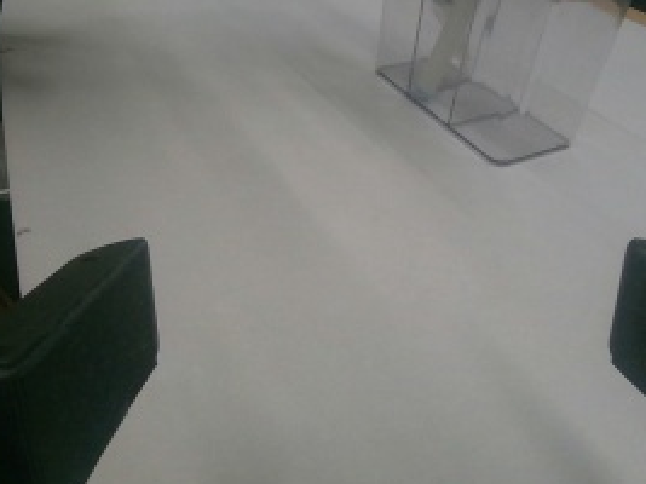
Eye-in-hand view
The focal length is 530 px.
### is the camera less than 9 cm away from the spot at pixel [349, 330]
no

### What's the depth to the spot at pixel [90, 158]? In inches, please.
10.1 in.

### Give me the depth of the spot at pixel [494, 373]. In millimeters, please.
Approximately 179 mm.

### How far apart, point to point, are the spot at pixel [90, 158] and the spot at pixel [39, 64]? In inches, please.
Roughly 4.6 in.

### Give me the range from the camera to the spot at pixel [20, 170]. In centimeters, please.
I'd say 24.5 cm.

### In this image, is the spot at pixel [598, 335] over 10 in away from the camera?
no

